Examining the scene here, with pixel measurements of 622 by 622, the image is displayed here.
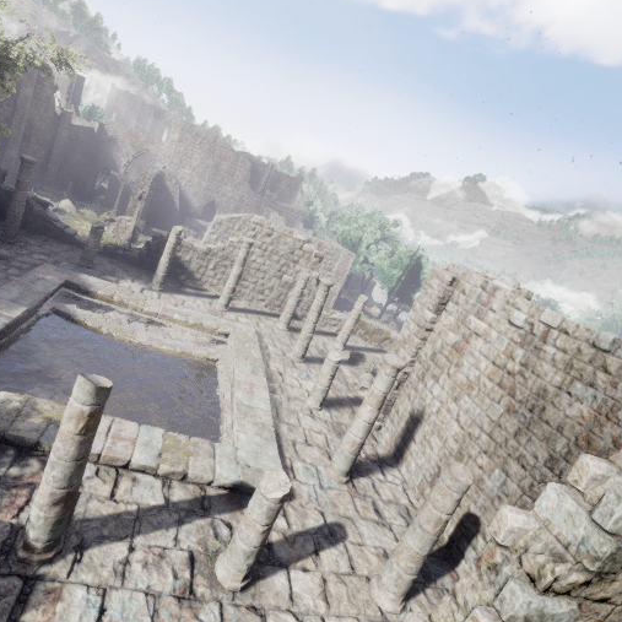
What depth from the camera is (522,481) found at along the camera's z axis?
10.2 metres

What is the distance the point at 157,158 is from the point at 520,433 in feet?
160

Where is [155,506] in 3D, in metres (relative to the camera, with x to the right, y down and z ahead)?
(-3.27, 4.02, 8.27)

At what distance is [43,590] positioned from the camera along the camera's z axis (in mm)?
6061

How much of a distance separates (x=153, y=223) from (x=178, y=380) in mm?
32085

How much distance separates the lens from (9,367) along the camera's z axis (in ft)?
33.3

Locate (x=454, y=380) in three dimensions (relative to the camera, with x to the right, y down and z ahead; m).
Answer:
(4.43, 2.13, 12.95)

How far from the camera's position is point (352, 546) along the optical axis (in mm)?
9875

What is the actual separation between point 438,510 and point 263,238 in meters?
16.8

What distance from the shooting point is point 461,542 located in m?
11.1

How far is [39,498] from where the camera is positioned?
5997mm

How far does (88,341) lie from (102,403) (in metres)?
8.48

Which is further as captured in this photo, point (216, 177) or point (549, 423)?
point (216, 177)

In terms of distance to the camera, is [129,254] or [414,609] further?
[129,254]

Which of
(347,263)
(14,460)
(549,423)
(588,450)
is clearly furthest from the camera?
(347,263)

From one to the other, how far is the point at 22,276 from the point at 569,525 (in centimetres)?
1657

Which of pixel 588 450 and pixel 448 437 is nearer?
pixel 588 450

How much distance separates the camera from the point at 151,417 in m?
11.0

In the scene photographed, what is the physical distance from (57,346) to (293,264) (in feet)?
44.9

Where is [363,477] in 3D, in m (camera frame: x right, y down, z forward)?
(1.55, 5.06, 12.70)

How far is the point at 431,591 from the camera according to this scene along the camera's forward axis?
385 inches

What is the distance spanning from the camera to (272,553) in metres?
8.66

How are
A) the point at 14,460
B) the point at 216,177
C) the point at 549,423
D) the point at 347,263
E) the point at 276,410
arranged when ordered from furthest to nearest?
the point at 216,177 → the point at 347,263 → the point at 276,410 → the point at 549,423 → the point at 14,460
